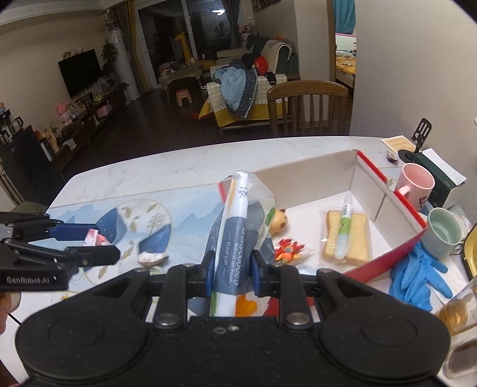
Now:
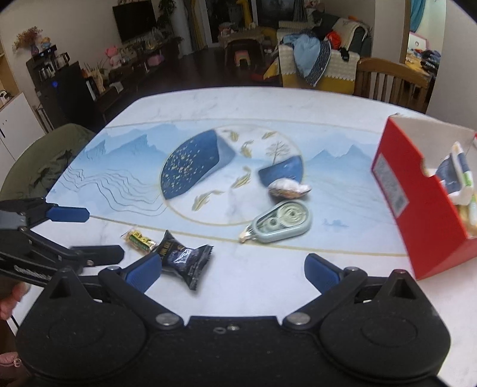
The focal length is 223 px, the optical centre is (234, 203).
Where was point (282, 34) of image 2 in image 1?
[215, 68]
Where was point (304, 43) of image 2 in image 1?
[229, 77]
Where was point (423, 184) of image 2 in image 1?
hidden
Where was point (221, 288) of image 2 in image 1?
hidden
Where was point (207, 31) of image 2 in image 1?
[151, 73]
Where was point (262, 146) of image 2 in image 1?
[145, 219]
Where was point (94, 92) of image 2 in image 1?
[49, 152]
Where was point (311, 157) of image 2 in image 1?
[180, 223]
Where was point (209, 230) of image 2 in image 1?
hidden
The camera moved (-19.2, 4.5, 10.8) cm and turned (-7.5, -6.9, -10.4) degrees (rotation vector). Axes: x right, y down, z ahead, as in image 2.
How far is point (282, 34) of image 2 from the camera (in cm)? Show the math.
In image 1: (215, 68)
Lens distortion: too large to triangulate
Depth by eye ≈ 194.4 cm
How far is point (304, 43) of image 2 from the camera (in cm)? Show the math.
In image 1: (229, 77)
Lens distortion: too large to triangulate
Depth by eye ≈ 134.4 cm
